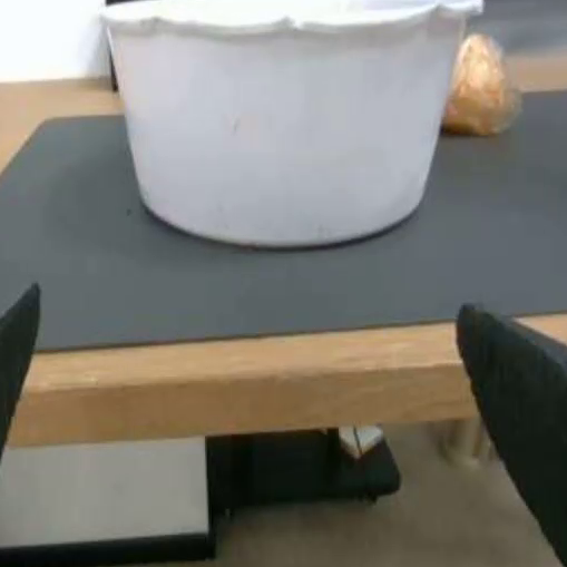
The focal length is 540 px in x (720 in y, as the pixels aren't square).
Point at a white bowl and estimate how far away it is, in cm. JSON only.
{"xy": [284, 108], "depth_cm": 27.9}
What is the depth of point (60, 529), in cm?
114.6
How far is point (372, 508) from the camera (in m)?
1.264
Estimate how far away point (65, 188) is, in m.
0.424
